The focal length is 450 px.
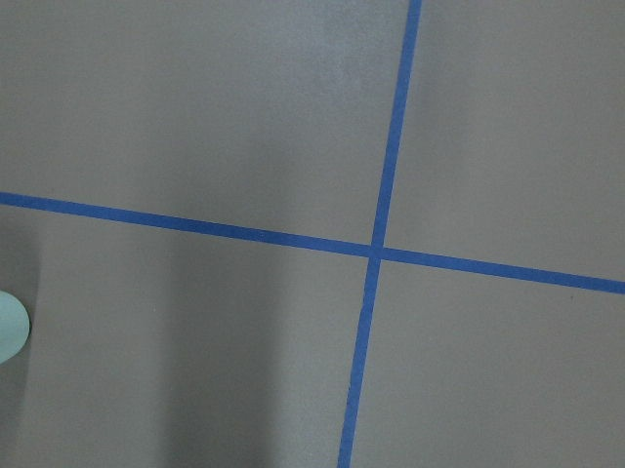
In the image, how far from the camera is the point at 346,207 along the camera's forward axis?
1.196 ft

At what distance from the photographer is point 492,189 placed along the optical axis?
364mm

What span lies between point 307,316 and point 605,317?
0.241m

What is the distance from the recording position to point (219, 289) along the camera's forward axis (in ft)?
1.196

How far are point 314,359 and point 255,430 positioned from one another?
0.246ft

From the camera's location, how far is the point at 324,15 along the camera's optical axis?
1.201 ft

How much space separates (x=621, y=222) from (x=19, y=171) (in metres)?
0.491

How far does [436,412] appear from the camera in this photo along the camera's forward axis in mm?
362

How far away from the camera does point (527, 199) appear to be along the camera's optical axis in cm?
36.4

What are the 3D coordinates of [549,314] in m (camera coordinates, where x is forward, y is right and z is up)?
(0.363, 0.191, -0.066)

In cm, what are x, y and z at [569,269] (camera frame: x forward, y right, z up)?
(36.3, 20.7, -3.0)

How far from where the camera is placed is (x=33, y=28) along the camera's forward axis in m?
0.367

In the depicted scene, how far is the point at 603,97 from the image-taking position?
14.32 inches

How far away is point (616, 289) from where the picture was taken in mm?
362

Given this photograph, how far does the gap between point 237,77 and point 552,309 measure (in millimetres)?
316

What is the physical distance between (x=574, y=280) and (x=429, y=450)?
0.594ft

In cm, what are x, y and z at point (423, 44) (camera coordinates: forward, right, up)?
(36.5, 9.0, 15.3)

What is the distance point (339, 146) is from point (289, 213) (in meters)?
0.067
